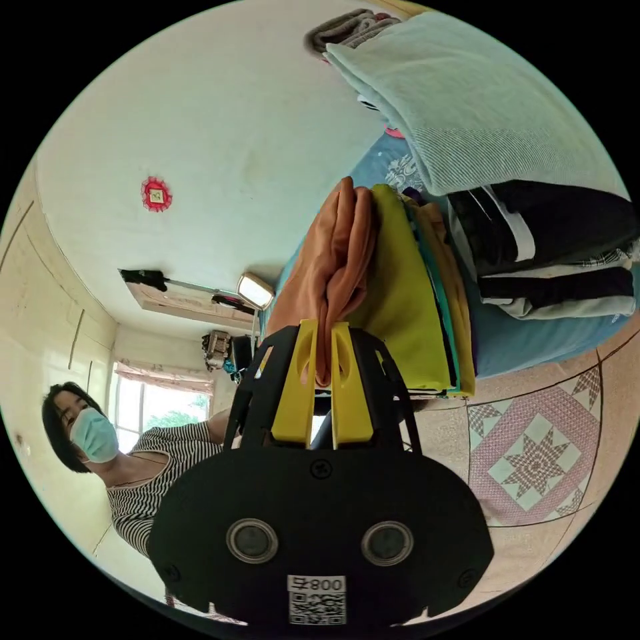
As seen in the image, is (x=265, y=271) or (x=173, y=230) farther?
(x=265, y=271)

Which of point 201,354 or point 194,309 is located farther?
point 201,354

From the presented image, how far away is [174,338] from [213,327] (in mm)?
1371

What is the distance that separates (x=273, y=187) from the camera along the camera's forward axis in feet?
3.224

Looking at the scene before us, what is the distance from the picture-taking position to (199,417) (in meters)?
3.408

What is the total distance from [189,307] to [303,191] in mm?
2611

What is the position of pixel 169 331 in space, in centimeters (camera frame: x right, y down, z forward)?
(-329.8, 13.2, 320.3)

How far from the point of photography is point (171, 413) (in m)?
3.109

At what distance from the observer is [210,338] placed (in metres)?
3.106

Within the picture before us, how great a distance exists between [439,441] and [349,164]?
1.730 meters

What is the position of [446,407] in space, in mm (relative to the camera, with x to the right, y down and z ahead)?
(724, 483, 887)

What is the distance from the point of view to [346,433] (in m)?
0.061

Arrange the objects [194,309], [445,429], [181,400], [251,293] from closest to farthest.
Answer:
[445,429], [251,293], [194,309], [181,400]

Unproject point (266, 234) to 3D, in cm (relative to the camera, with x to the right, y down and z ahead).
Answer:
(-44.8, -72.0, 134.7)

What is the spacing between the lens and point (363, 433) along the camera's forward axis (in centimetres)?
6.0

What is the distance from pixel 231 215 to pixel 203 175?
377mm

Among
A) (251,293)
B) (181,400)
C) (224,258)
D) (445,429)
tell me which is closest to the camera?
(445,429)

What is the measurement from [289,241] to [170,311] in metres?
2.637

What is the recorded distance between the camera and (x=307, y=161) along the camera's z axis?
83.5 cm

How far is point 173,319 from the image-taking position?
2.749 metres

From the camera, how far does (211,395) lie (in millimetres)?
3536

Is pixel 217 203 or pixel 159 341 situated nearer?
pixel 217 203

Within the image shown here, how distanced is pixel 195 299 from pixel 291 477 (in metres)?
2.852
